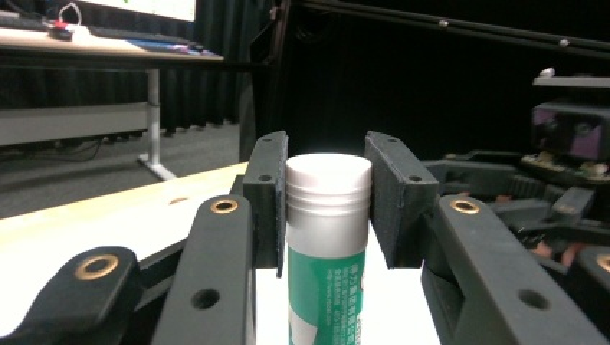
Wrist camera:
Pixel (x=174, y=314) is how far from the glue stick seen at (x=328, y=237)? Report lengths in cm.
~5.5cm

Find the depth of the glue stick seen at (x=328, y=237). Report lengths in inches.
~3.7in

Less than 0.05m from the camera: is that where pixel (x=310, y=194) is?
no

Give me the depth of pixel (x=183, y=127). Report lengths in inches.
~94.7in

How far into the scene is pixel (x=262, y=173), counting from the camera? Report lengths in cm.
~8.3cm

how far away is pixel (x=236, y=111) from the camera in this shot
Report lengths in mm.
~2757mm

